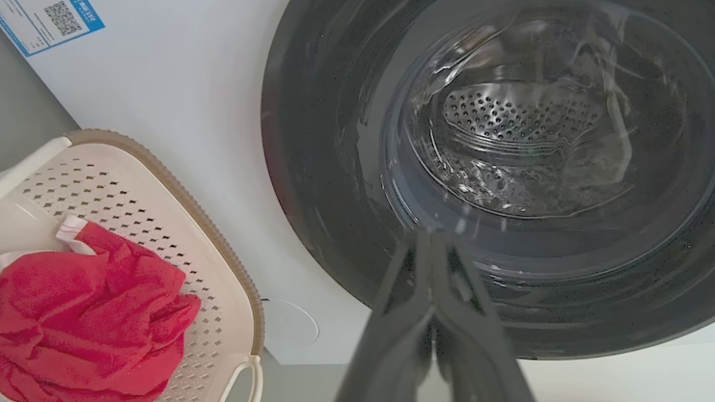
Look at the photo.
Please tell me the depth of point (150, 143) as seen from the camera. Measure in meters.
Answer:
0.517 m.
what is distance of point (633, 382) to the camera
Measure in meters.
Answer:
1.391 m.
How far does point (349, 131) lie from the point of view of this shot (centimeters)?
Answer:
42.4 cm.
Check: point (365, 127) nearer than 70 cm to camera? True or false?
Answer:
True.
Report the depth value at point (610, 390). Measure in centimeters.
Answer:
145.4 cm.
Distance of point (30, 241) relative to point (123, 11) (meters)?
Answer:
0.234 m.
